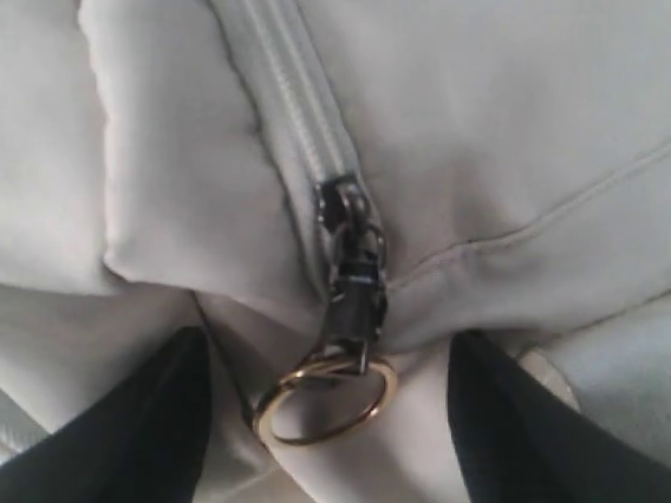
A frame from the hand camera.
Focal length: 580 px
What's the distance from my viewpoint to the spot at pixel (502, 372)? 10.0 cm
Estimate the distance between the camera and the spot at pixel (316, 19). 10.0 cm
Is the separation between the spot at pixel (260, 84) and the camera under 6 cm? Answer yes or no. no
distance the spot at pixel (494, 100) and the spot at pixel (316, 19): 3.7 cm
